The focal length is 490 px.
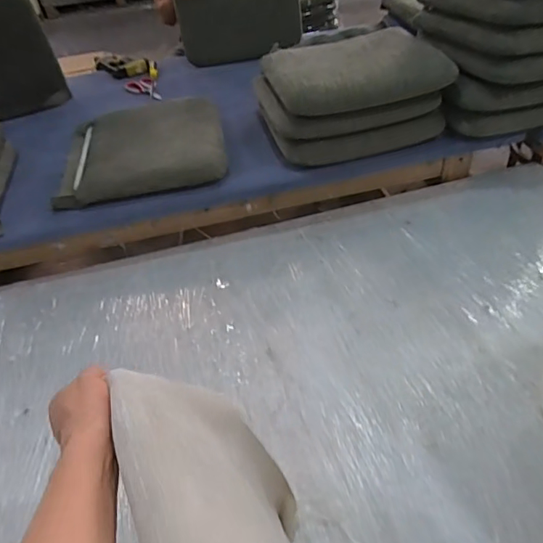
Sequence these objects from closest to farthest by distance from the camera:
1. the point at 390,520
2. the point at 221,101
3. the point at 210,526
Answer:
the point at 210,526 < the point at 390,520 < the point at 221,101

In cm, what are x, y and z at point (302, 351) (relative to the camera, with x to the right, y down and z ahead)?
(6.4, 16.8, 101.8)

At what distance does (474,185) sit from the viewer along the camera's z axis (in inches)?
54.60

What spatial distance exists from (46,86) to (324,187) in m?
1.007

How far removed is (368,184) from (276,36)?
0.733 metres

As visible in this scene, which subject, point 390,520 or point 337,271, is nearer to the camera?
point 390,520

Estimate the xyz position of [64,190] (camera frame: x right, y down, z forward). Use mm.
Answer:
(-541, -211, 1271)

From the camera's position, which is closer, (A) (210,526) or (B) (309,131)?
(A) (210,526)

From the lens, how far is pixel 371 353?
99.8cm

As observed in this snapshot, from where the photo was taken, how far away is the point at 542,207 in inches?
48.46

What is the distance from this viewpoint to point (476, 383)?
926 millimetres

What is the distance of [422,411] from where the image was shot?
893mm

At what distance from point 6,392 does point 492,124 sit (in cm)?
131.6

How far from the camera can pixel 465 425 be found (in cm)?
87.1

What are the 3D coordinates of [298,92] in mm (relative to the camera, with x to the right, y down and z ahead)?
(66, -436, 1185)

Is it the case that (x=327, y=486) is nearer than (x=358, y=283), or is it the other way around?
(x=327, y=486)

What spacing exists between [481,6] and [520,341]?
32.46 inches

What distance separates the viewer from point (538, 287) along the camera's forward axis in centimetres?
107.9

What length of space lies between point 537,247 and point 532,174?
13.94 inches

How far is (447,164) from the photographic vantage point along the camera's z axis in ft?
4.526

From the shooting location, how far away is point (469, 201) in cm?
131.6

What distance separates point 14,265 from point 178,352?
565mm

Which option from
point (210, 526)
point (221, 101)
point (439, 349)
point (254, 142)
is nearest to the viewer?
point (210, 526)
